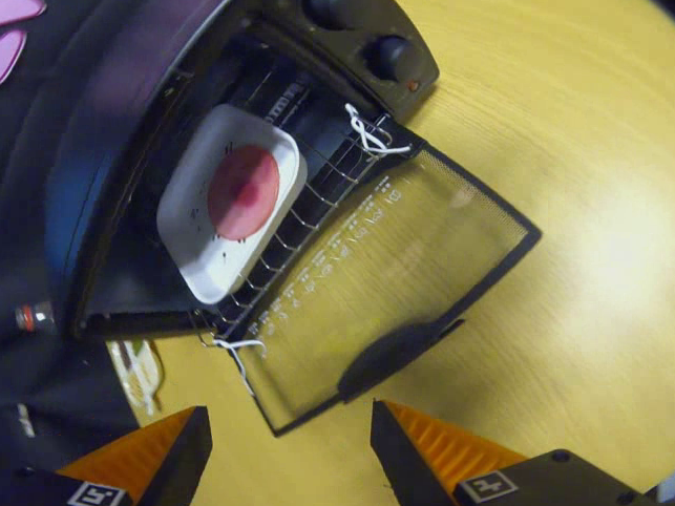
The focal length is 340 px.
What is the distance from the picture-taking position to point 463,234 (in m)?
0.241

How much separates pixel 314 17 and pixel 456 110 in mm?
167

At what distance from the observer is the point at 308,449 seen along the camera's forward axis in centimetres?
27.4

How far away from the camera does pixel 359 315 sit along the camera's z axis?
27.3 centimetres

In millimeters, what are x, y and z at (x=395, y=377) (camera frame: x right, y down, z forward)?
(49, 113, 252)

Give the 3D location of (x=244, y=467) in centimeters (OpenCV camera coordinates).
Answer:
(-9.9, 28.9, 30.7)

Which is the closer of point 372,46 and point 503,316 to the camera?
point 372,46

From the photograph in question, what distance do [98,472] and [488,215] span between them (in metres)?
0.276

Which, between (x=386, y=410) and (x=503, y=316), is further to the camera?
(x=503, y=316)

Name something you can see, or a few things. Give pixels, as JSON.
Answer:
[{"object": "black toaster oven", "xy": [153, 91]}, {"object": "white square plate", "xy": [195, 228]}, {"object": "wooden table", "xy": [605, 228]}, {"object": "wire rack", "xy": [320, 186]}]

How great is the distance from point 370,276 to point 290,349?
0.109 m

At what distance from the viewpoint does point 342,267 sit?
0.285 meters

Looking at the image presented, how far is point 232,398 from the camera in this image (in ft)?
1.078

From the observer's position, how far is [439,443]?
0.102 metres

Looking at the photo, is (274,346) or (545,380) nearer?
(545,380)

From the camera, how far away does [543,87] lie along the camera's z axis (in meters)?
0.210

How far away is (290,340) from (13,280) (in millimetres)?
617

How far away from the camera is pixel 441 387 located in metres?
0.232
